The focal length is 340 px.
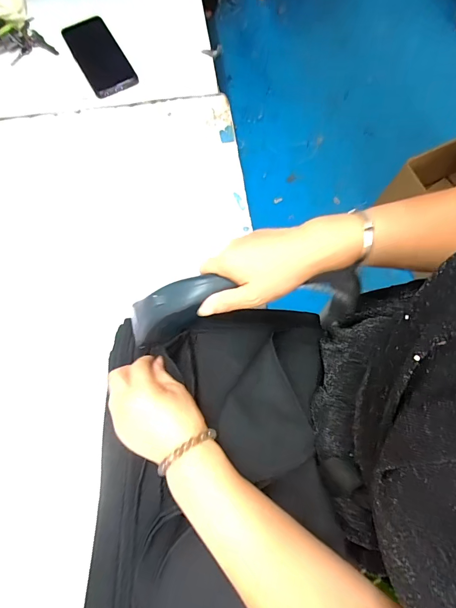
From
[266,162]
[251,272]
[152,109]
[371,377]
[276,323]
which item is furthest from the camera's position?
[266,162]

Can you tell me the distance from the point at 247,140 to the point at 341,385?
1565mm

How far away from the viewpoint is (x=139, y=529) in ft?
1.208

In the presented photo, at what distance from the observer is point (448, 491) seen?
14.7 cm

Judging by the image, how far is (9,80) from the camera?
0.594 meters

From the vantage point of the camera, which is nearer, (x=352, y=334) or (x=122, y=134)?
(x=352, y=334)

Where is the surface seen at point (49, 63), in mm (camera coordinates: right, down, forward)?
(-312, -421, 596)

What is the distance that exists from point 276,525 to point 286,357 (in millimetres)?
168

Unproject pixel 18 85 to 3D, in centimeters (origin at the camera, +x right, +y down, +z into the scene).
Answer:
(-36.4, -37.9, 59.1)

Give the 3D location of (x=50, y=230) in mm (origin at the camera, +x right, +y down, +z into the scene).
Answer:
(-321, -132, 615)

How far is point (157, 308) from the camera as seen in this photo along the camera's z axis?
14.25 inches

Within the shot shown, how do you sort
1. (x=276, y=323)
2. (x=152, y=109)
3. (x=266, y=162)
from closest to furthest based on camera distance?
(x=276, y=323) → (x=152, y=109) → (x=266, y=162)

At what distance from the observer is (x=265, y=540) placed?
0.273 m

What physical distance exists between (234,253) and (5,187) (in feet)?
1.558

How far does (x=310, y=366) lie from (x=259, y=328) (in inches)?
2.88

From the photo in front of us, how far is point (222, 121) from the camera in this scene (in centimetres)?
55.5

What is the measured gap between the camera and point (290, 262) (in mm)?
329

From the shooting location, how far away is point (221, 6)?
189.0cm

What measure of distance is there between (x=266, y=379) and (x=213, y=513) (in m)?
0.141

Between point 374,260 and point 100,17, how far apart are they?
0.674 metres

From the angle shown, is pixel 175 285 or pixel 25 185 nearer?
pixel 175 285

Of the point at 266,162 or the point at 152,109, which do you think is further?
the point at 266,162

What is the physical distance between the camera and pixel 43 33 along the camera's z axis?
0.610 meters
